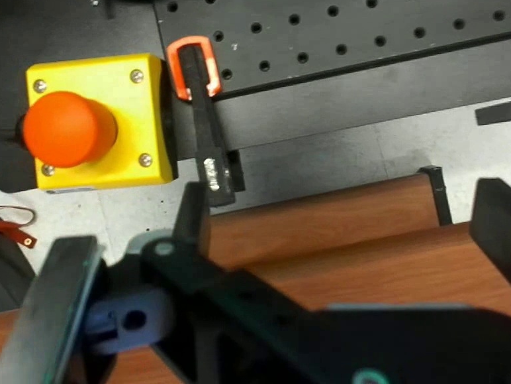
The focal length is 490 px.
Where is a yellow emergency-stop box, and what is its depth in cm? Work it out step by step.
Pixel: (119, 83)
Endpoints: (91, 59), (103, 188)
Span in pixels = √((103 - 91)² + (188 - 59)²) = 130 px
True span ≈ 7.3 cm
Distance = focal length · true span / span in pixels = 490 · 7.3 / 130 = 27.5 cm
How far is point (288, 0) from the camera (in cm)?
30.9
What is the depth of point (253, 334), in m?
0.081
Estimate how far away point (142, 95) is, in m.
0.273
